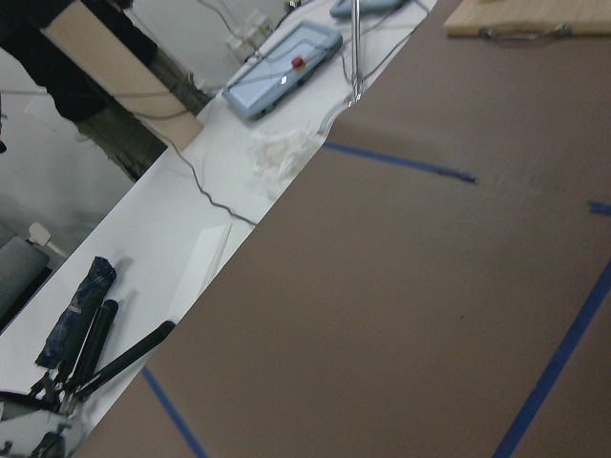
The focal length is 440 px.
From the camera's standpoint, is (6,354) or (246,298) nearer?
(246,298)

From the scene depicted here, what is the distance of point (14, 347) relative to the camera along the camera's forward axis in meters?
1.030

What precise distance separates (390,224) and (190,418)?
0.308 meters

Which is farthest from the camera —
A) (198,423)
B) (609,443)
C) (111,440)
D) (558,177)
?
(111,440)

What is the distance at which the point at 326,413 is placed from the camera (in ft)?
1.332

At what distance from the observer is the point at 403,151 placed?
54.7 cm

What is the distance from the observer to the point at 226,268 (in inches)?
23.76

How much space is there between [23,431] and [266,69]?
884 mm

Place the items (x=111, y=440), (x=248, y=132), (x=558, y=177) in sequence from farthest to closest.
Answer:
(x=248, y=132) > (x=111, y=440) > (x=558, y=177)

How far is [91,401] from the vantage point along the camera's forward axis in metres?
0.754

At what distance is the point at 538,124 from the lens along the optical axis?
0.459m

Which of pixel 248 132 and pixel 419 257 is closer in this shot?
pixel 419 257

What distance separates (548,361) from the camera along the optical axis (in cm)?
33.3

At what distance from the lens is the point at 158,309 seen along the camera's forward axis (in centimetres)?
81.1

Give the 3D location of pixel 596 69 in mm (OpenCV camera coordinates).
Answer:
(303, -170, 461)

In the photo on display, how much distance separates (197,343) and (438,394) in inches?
12.11

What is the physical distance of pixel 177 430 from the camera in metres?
0.488

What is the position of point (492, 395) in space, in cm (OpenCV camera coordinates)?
(14.3, 12.6, 34.0)

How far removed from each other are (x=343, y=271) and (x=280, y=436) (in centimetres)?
17.8

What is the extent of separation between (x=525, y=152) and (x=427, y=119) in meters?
0.141

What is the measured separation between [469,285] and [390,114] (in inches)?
11.38

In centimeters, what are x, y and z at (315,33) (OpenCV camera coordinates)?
(2.3, -47.4, 106.4)

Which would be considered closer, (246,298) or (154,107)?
(246,298)
